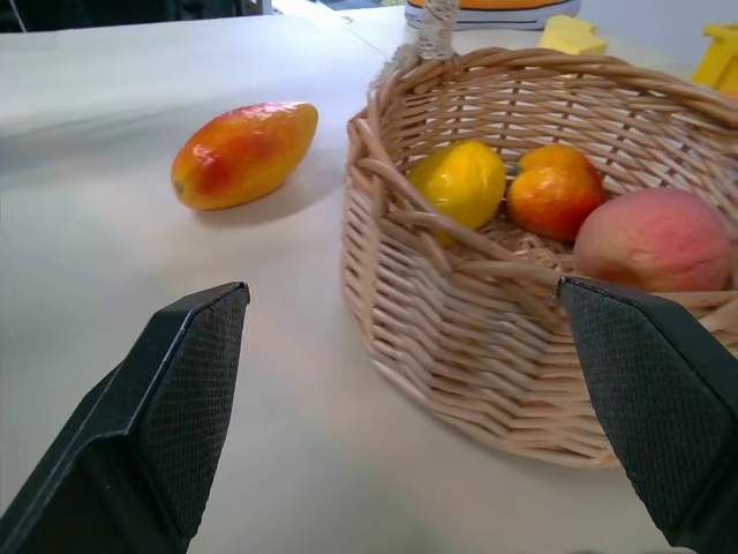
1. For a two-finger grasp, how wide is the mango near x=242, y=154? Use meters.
0.06 m
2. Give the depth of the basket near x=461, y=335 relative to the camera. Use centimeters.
16 cm
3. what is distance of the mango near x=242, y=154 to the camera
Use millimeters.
278 mm
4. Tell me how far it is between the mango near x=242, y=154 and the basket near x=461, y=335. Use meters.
0.19 m
